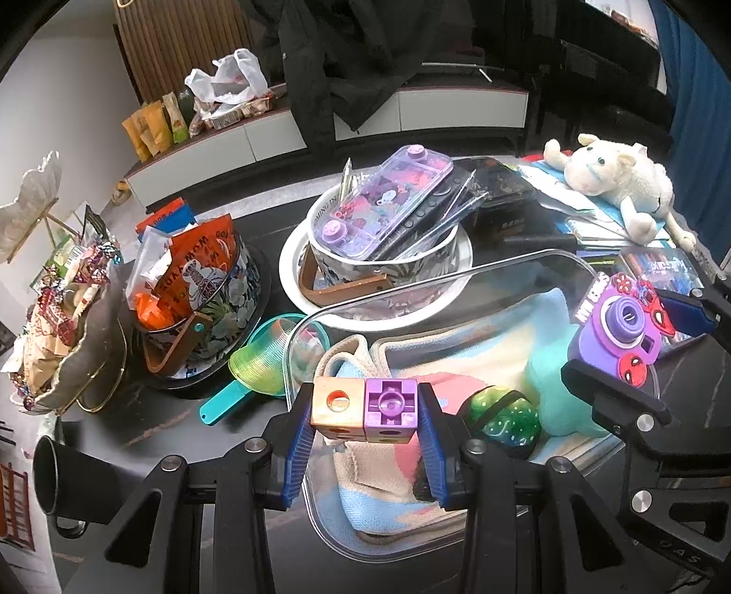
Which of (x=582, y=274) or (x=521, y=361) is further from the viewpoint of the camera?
(x=521, y=361)

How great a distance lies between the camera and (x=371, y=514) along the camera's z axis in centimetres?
13.7

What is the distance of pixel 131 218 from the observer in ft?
4.71

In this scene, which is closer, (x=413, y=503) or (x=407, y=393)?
(x=407, y=393)

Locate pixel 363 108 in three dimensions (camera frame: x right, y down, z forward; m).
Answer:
(-0.009, -0.766, 0.995)

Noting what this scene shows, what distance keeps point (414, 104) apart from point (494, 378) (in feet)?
3.95

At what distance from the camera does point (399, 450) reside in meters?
0.18

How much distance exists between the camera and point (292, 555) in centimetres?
15.5

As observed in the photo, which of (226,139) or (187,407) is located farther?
(226,139)

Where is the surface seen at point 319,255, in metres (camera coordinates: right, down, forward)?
(-0.041, -0.037, 0.253)

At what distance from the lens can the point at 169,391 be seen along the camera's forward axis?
255 mm

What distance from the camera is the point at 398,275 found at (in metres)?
0.24

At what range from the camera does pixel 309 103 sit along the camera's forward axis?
0.94 meters

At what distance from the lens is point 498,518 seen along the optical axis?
43 millimetres

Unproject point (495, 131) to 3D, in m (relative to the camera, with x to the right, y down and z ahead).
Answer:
(0.624, -0.815, 1.141)

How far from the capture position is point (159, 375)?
0.23m

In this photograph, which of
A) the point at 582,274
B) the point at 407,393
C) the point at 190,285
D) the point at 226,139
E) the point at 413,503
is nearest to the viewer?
the point at 407,393

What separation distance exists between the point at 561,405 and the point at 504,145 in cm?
151.6

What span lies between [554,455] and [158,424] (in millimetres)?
359

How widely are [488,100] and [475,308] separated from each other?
129.7cm

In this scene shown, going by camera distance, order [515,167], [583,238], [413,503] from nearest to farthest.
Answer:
[413,503] < [583,238] < [515,167]

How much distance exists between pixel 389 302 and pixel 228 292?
0.476 ft

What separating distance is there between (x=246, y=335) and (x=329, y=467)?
0.15 meters
